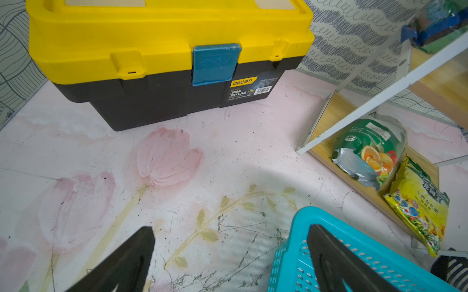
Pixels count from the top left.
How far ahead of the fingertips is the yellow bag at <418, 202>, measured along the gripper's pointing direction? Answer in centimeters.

I'd say 15.9 cm.

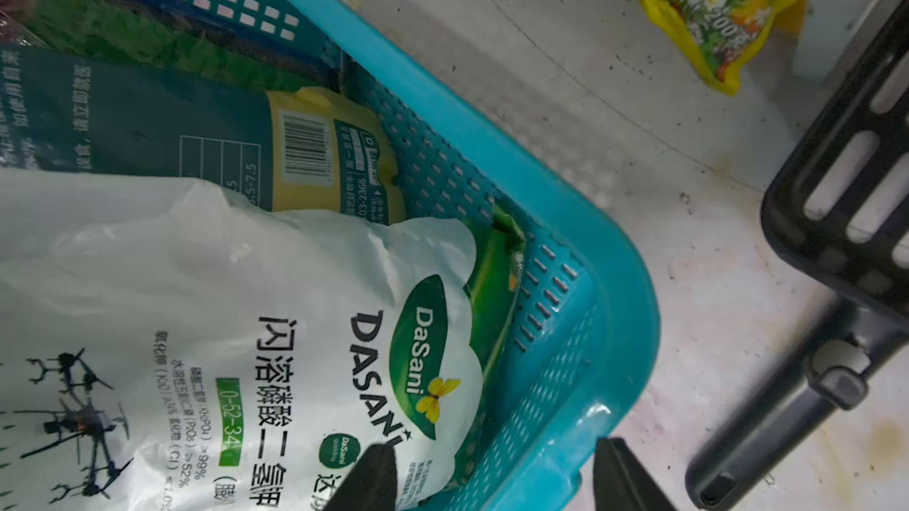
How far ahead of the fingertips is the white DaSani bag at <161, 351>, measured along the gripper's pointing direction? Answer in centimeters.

I'd say 5.1 cm.

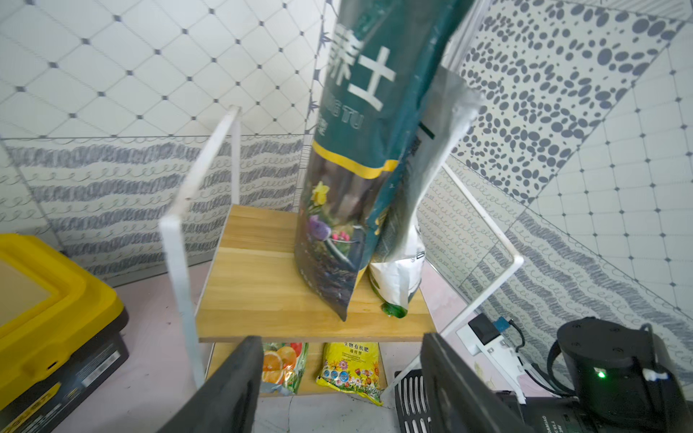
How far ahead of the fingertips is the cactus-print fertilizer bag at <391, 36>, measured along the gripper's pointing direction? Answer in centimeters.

I'd say 11.1 cm.

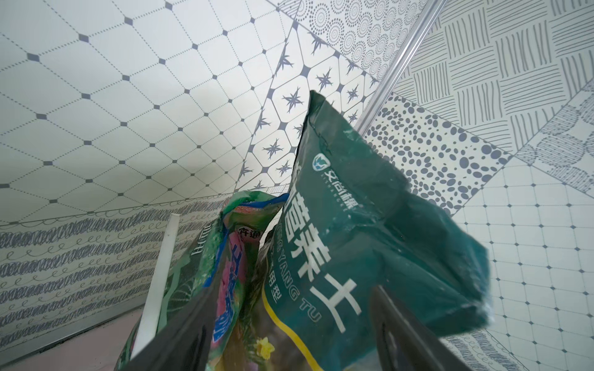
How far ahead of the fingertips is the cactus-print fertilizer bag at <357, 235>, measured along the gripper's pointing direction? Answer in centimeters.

I'd say 4.7 cm.

